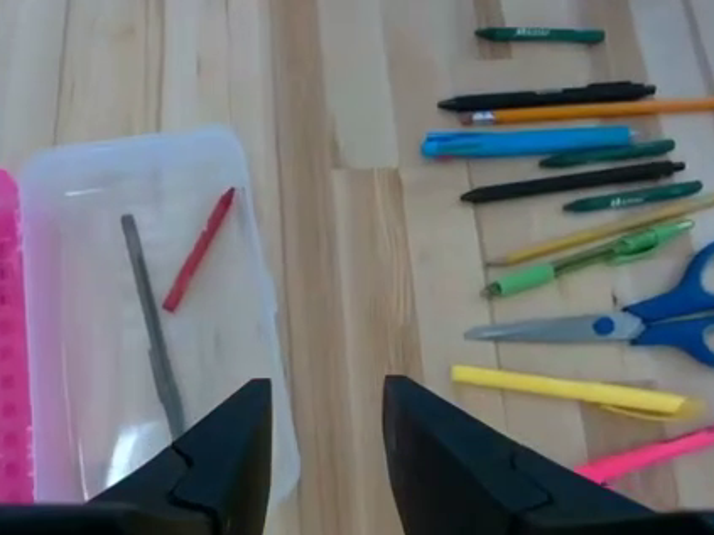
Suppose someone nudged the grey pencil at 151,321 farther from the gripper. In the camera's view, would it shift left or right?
left

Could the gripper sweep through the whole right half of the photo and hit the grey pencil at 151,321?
no

